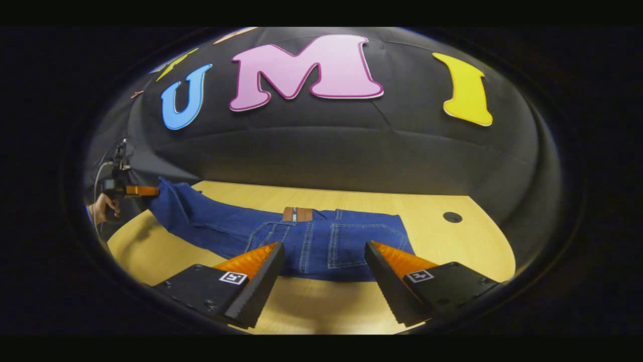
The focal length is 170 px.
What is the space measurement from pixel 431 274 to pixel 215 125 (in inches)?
24.21

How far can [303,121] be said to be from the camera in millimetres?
370

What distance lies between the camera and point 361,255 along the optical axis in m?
0.231

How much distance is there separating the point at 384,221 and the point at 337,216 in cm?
10.4

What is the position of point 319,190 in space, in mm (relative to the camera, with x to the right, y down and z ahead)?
(-10, 19, 508)

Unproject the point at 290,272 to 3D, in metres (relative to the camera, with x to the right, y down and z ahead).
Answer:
(-0.050, 0.154, 0.212)

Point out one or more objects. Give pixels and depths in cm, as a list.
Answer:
- jeans [311, 241]: 26.9 cm
- counter [452, 246]: 23.3 cm

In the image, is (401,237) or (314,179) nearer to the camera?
(401,237)

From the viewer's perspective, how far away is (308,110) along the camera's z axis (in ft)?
1.147

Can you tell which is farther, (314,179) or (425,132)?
(314,179)

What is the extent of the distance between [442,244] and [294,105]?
49.6cm

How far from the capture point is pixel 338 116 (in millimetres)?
348

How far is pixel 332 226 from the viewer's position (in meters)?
0.306

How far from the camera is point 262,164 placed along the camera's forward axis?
483 mm

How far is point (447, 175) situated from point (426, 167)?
0.085m

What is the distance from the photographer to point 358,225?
0.307 metres

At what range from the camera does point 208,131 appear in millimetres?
428
